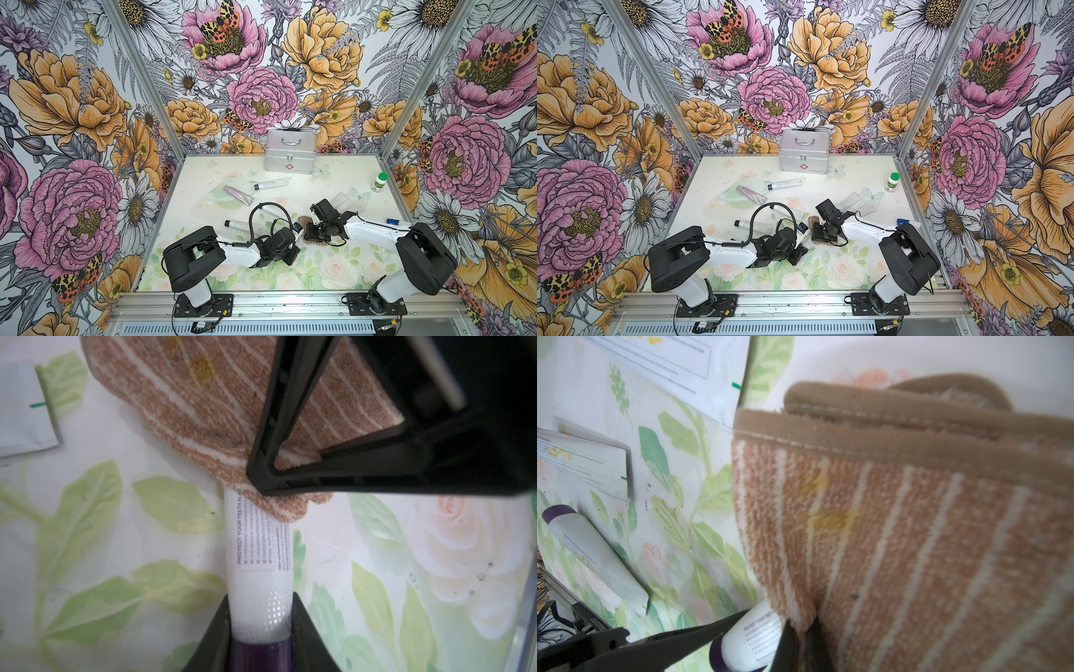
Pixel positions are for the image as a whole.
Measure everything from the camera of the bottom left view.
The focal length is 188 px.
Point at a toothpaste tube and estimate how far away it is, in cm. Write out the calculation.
Position in the image: (258, 545)
Edges: (227, 579), (293, 577)
Apparent size = √((293 - 227)² + (579 - 577)²) = 66 px
Physical size ≈ 3.0 cm
Distance from the camera = focal length · physical size / apparent size = 188 · 3.0 / 66 = 8.5 cm
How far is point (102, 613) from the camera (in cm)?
8.4
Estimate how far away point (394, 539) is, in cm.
12.8
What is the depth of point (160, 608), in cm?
8.9
